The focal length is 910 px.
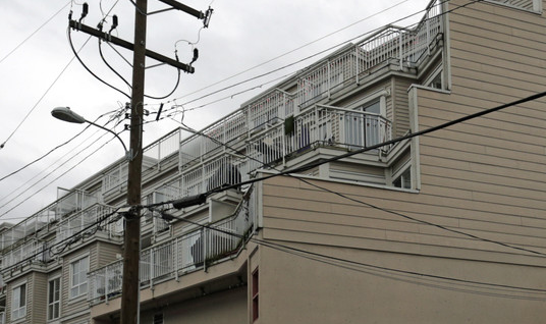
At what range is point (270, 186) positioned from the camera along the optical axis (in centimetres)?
1990

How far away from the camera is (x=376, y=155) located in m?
24.3

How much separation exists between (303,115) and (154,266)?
229 inches

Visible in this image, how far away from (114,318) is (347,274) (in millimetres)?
9702

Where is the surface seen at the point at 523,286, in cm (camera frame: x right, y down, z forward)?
(601, 299, 2132)

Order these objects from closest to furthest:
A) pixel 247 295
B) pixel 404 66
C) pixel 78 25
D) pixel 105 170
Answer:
pixel 78 25 → pixel 247 295 → pixel 404 66 → pixel 105 170

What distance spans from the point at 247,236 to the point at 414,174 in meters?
4.22

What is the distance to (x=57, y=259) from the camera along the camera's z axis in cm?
4215

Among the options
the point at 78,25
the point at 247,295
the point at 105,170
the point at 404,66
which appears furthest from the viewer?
the point at 105,170

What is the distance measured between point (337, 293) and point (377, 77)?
830cm

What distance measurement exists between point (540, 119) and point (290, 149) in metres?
6.91

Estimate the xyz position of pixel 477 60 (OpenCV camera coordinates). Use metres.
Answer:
(5.15, -2.58, 22.87)

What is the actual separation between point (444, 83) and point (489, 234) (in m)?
3.96

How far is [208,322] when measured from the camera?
22980 millimetres

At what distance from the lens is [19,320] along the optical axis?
144ft

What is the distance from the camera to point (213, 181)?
28229mm

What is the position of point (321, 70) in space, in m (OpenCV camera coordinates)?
(1.66, -3.08, 31.27)

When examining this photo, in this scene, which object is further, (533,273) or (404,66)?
(404,66)

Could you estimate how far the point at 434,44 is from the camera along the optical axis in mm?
23861

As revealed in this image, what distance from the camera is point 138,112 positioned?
55.9 feet

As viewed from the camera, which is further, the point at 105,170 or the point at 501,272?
the point at 105,170

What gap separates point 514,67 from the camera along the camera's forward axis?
23.2 metres

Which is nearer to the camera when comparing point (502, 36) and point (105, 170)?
point (502, 36)
